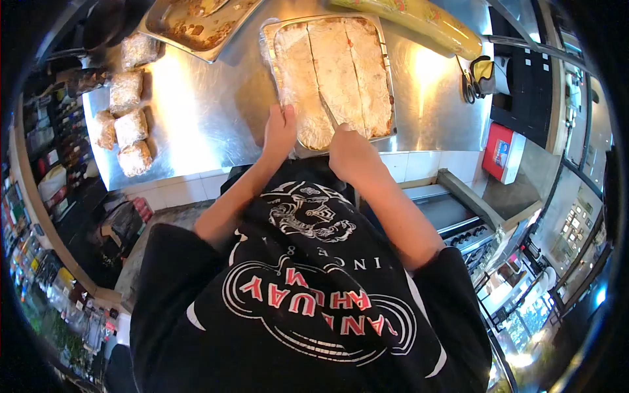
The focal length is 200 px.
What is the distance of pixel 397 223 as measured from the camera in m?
0.264

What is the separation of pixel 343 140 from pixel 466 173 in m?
2.190

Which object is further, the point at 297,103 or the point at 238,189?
the point at 297,103

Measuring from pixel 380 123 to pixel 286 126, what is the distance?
0.234 metres

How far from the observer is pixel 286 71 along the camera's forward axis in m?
0.360

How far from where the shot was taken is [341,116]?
43.8cm

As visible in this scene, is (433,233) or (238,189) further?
(238,189)

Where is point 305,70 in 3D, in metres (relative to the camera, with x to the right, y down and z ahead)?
(-0.009, -0.267, 0.373)

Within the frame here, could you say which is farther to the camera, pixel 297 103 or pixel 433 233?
pixel 297 103

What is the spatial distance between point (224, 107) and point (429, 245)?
538 mm

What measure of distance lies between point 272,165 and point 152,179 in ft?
1.415

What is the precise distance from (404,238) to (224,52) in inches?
21.40

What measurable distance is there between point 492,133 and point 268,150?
234.4cm

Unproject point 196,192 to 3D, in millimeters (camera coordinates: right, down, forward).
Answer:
(-851, -22, 1343)

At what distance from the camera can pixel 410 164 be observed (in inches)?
58.89

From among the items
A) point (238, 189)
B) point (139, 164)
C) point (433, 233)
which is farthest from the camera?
point (139, 164)

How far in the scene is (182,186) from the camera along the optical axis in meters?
1.284

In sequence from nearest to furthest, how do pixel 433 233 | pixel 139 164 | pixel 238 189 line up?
pixel 433 233, pixel 238 189, pixel 139 164

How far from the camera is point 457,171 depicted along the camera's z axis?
1.691 meters

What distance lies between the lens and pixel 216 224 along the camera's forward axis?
32.2 centimetres

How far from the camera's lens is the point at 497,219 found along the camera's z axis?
1.020 m

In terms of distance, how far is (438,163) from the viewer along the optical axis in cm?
160.4

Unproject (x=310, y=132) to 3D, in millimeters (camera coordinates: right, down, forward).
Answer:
(0, -145, 447)
